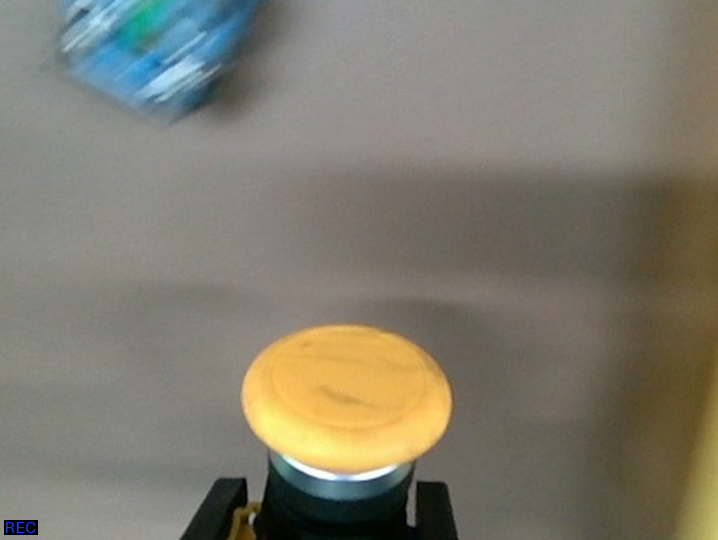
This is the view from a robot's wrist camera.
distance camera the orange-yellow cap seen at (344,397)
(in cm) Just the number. 12.0
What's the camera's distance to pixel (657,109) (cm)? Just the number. 18.1
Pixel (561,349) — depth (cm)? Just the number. 20.3
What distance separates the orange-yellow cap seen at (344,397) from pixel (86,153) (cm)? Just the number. 11.8
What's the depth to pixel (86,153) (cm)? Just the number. 19.3
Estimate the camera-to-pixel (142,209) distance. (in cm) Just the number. 19.7
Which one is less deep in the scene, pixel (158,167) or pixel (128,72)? pixel (128,72)
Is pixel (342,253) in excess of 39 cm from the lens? no
